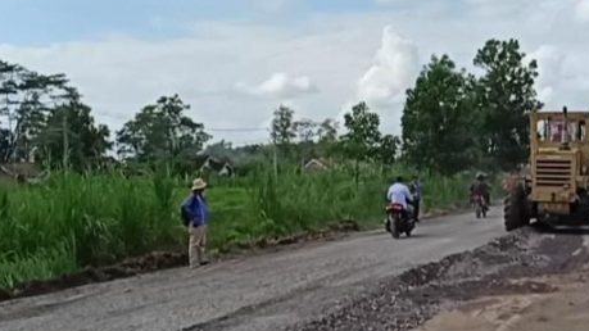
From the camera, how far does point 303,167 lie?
33.2 m

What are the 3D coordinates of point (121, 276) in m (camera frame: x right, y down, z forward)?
(-3.10, 1.99, 18.62)

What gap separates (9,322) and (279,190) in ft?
52.4

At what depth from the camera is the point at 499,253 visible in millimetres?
19805

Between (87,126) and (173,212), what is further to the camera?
(87,126)

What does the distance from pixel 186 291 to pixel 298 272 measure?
8.94ft

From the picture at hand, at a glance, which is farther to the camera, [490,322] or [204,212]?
[204,212]

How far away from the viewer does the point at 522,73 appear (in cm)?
5900

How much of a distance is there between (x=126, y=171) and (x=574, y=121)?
1178 cm

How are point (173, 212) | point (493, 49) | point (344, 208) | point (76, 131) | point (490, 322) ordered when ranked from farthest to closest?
point (493, 49)
point (76, 131)
point (344, 208)
point (173, 212)
point (490, 322)

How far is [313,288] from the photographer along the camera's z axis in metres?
15.0

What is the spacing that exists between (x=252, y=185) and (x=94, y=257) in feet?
29.2

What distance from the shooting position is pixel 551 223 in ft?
88.8

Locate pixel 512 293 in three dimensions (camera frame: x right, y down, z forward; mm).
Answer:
(2938, 1720, 13829)

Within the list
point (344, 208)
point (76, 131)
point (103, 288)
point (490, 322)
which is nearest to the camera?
point (490, 322)

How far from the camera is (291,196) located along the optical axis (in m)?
29.0

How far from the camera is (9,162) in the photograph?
85.9 ft

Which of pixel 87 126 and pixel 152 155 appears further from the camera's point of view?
pixel 87 126

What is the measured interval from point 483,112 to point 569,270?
135 ft

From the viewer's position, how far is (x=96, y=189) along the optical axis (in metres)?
19.7

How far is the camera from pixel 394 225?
26.1m

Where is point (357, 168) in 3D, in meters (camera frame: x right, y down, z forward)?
(2.48, 0.13, 40.63)

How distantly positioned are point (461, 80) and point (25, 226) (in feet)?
136
